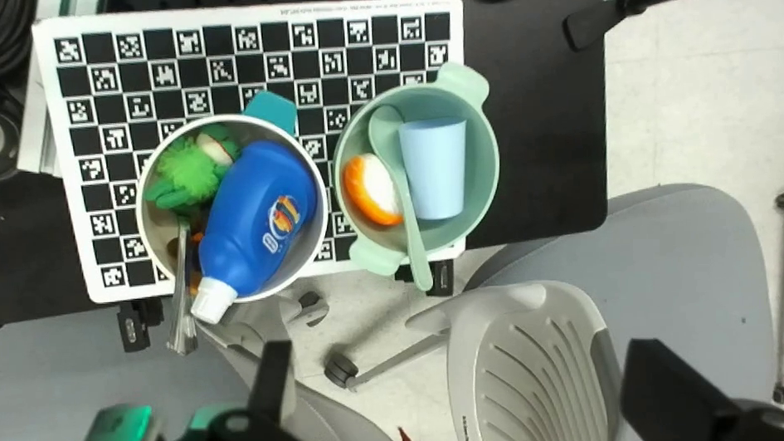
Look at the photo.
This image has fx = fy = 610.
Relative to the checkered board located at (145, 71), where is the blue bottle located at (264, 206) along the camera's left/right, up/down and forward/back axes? Right: 99 mm; down: 112 mm; back: 33 mm.
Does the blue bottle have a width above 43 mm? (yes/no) Yes.
